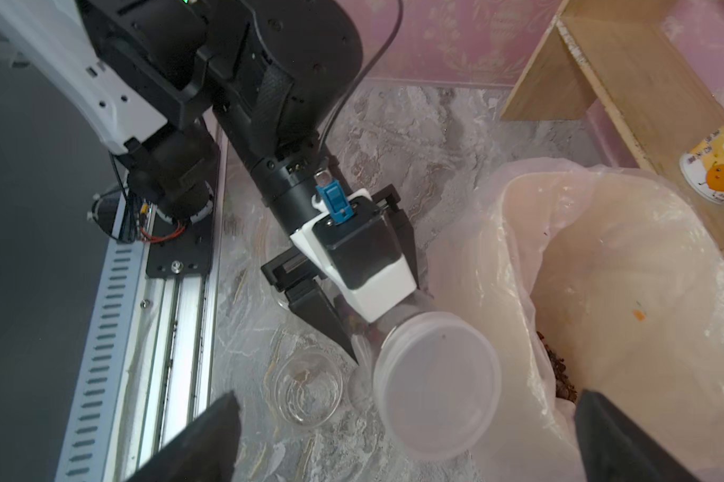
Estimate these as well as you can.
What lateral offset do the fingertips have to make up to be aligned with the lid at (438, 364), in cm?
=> 1.2 to the right
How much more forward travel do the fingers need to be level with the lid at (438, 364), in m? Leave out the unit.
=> 0.041
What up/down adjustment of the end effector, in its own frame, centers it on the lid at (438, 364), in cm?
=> 2.9 down
